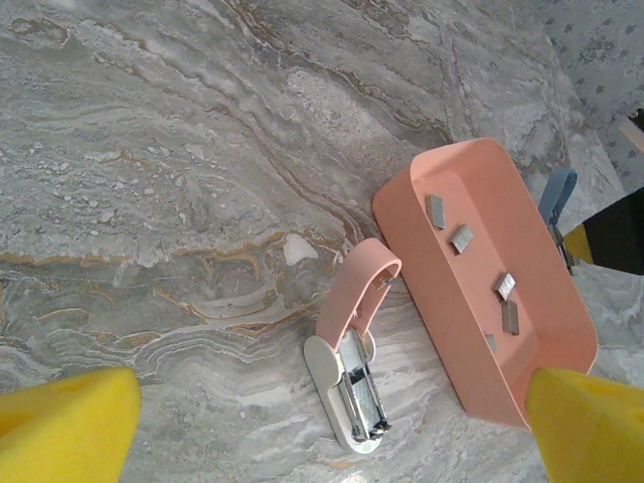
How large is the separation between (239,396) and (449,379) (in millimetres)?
143

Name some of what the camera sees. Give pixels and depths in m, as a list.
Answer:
- salmon-pink tray (433, 292): 0.240 m

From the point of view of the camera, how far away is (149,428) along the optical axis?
0.513 ft

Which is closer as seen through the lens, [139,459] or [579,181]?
[139,459]

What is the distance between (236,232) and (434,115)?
0.750ft

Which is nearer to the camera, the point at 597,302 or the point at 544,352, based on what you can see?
the point at 544,352

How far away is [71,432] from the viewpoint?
0.071 metres

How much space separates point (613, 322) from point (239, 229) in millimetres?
422

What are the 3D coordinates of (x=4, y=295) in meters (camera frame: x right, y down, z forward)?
(-0.119, 0.020, 0.144)

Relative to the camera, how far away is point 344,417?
0.197m

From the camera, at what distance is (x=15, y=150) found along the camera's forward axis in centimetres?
16.1

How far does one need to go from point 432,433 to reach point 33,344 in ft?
0.685

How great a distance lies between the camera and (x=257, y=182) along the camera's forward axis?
8.74 inches

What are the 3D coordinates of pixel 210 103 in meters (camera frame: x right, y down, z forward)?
(-0.066, -0.078, 0.222)

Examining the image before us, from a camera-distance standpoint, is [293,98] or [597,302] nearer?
[293,98]

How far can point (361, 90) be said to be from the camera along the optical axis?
0.302m

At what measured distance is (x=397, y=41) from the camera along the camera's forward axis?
1.161 feet

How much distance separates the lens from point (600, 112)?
63.7cm
